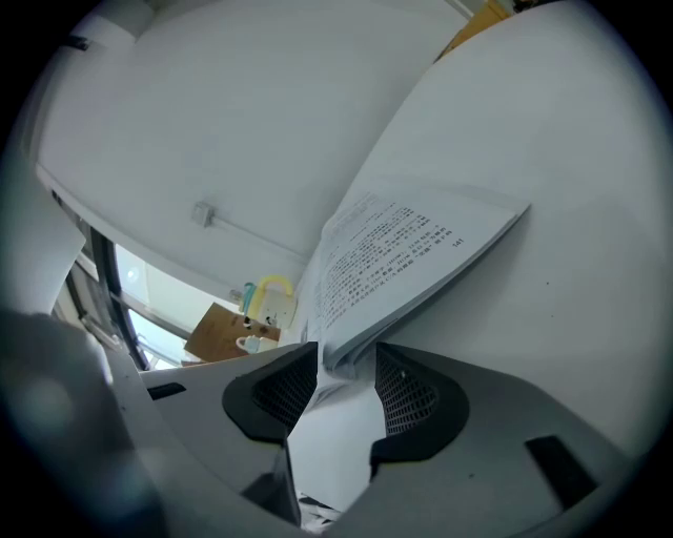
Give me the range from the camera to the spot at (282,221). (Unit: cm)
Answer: 59.2
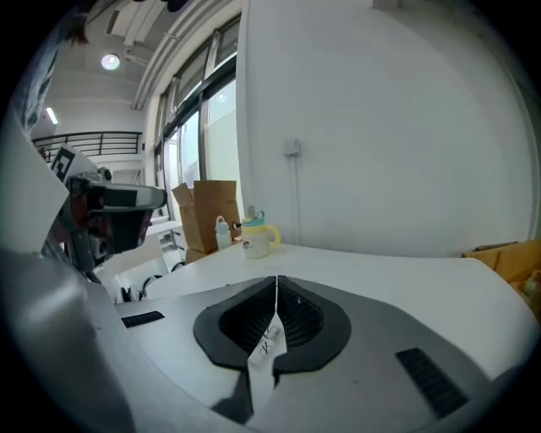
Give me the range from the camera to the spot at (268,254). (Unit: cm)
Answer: 54.0
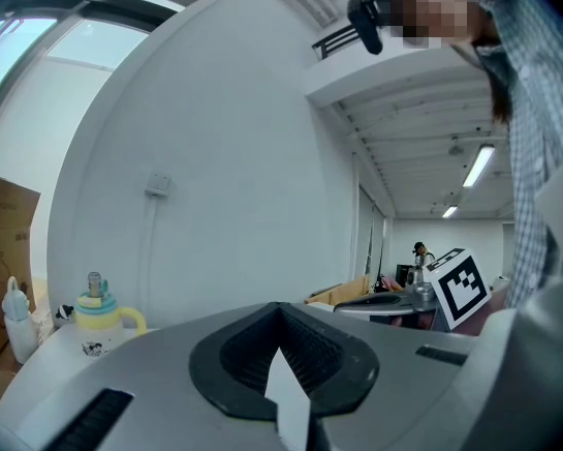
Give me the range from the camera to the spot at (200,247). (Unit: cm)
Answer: 58.4
